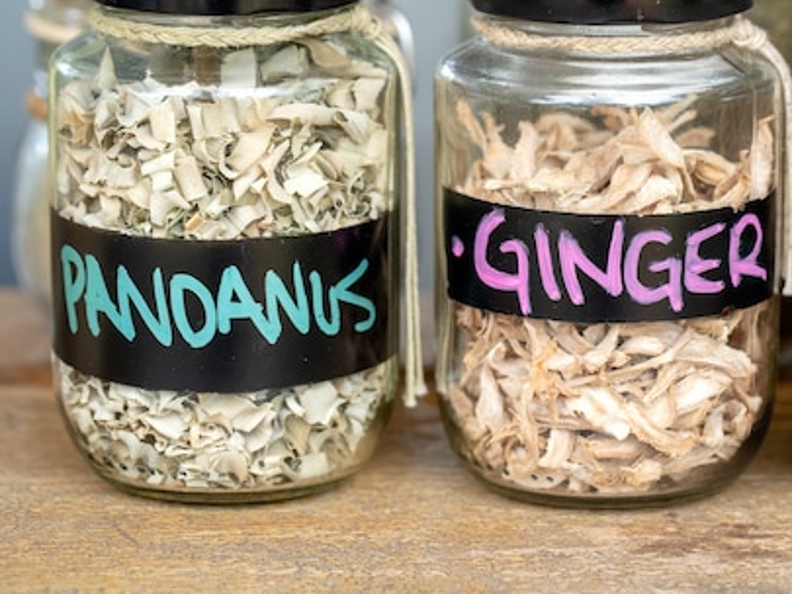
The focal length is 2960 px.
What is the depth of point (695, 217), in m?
0.72
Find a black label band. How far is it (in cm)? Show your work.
Pixel: (220, 305)
Edge pixels: (55, 305), (388, 309)
Size in pixels = sqrt((388 - 55)^2 + (309 - 305)^2) = 333 px
Physical size: about 8.1 cm
Distance from the camera = focal length * physical size / size in pixels = 2960 * 8.1 / 333 = 72.0 cm
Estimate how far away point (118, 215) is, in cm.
71.9
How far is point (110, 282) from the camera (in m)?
0.72
